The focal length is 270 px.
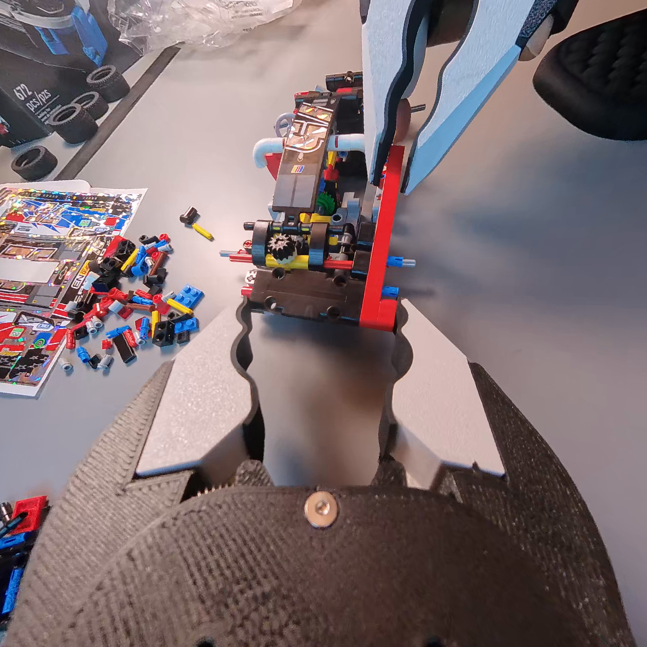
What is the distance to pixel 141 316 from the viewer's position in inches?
8.09

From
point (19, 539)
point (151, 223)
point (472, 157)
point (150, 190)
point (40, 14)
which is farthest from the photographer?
point (40, 14)

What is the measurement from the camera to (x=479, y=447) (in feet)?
0.213

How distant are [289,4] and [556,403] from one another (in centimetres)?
51.3

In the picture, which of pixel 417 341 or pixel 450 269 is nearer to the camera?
pixel 417 341

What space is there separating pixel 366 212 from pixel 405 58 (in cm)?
7.5

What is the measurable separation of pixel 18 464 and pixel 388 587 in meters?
0.246

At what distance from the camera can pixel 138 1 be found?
12.80 inches

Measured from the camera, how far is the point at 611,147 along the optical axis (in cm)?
19.8

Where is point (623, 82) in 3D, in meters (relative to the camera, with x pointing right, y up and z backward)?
(0.214, 0.172, -0.194)

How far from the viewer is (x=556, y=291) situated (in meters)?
0.162

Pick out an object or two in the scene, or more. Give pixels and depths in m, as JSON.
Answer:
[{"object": "box", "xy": [38, 63], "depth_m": 0.324}, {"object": "grey table", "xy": [525, 315], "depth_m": 0.159}, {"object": "car", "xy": [308, 224], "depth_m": 0.142}]

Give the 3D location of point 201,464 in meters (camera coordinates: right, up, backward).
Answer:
(-0.027, -0.032, -0.061)

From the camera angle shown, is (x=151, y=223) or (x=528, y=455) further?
(x=151, y=223)

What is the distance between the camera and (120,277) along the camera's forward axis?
226mm

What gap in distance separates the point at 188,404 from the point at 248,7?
1.476 feet

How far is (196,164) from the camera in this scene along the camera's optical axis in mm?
275

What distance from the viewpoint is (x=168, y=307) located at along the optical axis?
204 millimetres
